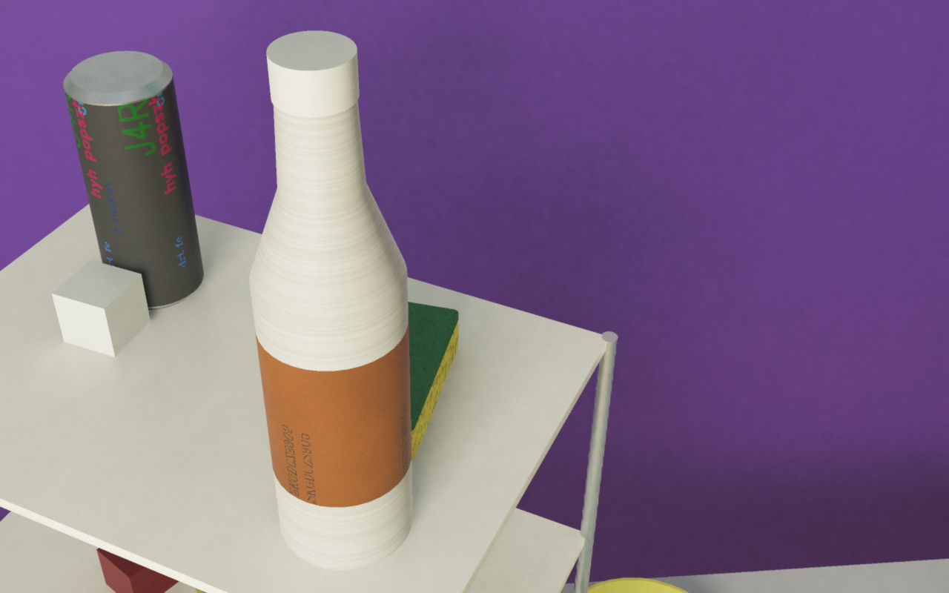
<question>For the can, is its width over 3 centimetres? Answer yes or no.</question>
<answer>yes</answer>
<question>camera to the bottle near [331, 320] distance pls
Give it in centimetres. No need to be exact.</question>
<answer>42 centimetres</answer>
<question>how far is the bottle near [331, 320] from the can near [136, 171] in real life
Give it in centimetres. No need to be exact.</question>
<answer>22 centimetres</answer>
